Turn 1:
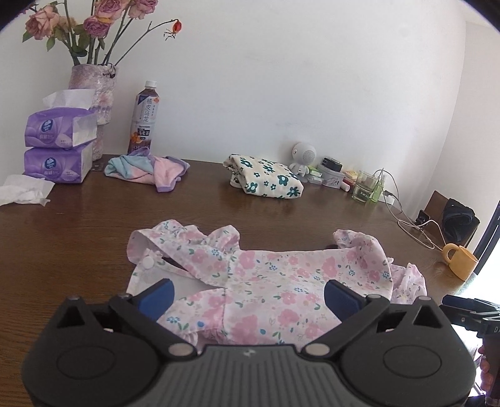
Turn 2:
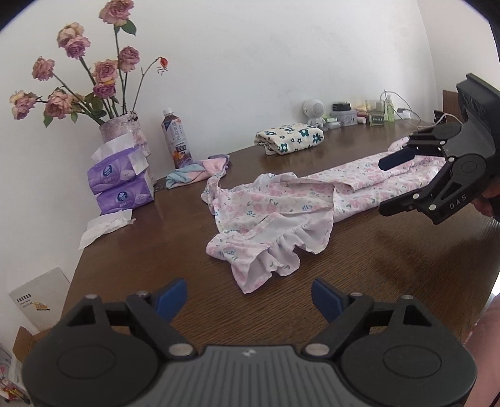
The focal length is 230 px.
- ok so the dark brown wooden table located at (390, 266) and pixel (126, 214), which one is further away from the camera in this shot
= pixel (126, 214)
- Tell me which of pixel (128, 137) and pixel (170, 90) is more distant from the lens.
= pixel (170, 90)
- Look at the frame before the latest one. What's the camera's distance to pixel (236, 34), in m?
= 0.500
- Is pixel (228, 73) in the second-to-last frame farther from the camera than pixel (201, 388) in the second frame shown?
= Yes
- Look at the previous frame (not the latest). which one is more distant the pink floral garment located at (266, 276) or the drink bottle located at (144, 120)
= drink bottle
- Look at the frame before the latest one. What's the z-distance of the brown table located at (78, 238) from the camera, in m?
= 0.247
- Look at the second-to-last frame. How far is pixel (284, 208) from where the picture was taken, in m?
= 0.522
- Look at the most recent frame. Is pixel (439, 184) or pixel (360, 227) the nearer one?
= pixel (439, 184)
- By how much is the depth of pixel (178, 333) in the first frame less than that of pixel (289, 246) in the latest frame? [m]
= 0.096
